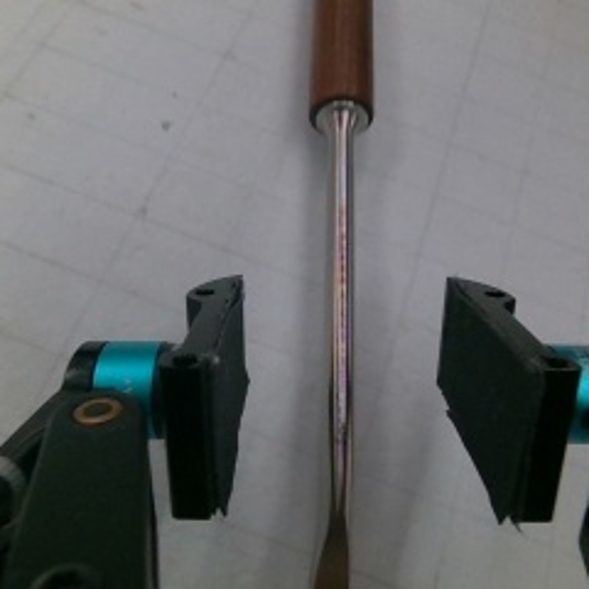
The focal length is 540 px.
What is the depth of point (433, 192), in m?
0.152
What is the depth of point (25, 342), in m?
0.122
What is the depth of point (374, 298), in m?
0.138
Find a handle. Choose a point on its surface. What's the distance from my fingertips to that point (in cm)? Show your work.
Where the fingertips would meet: at (337, 329), depth ~ 11.4 cm
Handle: at (339, 72), depth ~ 13.6 cm
Ahead = object depth - fingertip depth = 13.6 - 11.4 = 2.2 cm
Right of the fingertips ~ 0.3 cm
Down from the fingertips ~ -6.4 cm
Total distance = sqrt(ahead**2 + right**2 + down**2) = sqrt(2.2**2 + 0.3**2 + (-6.4)**2) = 6.8 cm
